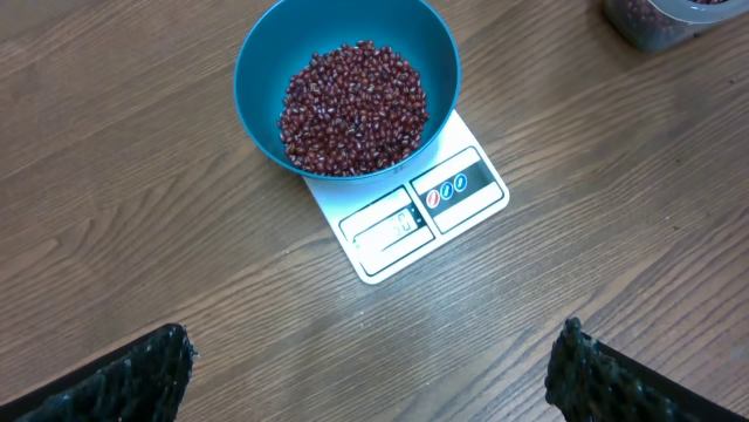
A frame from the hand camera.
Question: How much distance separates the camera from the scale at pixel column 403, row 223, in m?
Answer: Roughly 0.334 m.

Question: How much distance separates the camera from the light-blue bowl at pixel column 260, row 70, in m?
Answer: Roughly 0.307 m.

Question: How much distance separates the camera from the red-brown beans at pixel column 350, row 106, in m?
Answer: Roughly 0.325 m.

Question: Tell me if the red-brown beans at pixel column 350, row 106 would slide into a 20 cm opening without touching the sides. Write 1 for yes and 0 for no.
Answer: 1

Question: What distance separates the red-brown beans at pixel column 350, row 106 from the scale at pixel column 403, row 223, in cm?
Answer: Roughly 11.0 cm.

